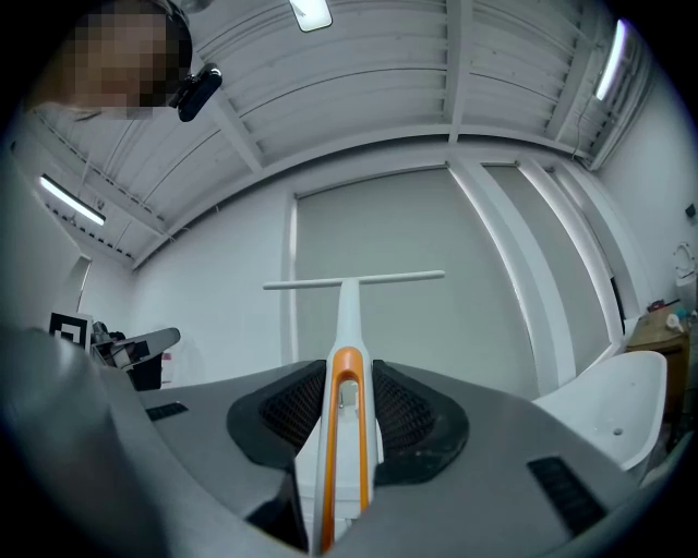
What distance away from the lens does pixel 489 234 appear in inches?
38.43

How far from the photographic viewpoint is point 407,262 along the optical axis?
1038 mm

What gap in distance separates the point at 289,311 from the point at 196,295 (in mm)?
982

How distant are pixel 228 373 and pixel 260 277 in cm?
68.2

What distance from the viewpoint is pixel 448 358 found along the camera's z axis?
0.789 metres

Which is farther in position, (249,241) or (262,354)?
(249,241)

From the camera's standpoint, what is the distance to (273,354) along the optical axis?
83.9 cm

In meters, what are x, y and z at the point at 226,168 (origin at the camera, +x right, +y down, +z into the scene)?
(-1.269, -1.152, 1.258)

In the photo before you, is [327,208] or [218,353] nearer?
[218,353]

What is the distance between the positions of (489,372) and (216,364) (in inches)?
68.33

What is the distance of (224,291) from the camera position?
1.081 meters

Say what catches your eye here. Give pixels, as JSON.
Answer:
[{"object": "squeegee", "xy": [350, 317]}]

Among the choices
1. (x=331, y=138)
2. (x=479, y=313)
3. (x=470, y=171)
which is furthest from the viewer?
(x=331, y=138)

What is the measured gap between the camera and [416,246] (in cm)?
106.2

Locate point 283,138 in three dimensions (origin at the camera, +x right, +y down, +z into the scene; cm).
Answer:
(-61.1, -129.1, 116.6)

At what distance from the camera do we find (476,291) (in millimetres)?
877

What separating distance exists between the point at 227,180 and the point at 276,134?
0.738m

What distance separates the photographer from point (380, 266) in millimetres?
1065
